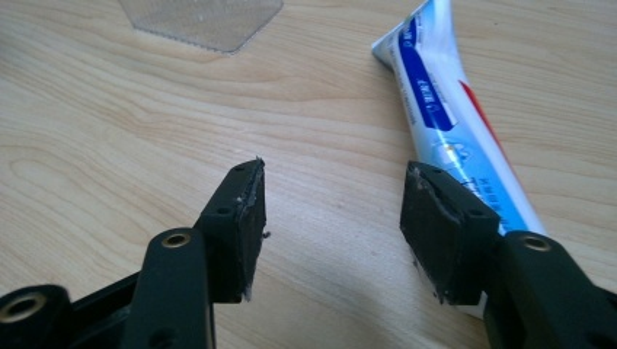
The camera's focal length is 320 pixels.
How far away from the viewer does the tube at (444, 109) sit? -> 13.9 cm
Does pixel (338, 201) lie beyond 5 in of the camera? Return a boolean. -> True
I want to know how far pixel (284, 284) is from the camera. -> 13.4 cm
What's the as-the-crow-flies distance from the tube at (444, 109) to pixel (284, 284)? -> 10.3 cm
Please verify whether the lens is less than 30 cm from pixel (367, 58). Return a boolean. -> True
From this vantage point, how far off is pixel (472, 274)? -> 7.3 cm
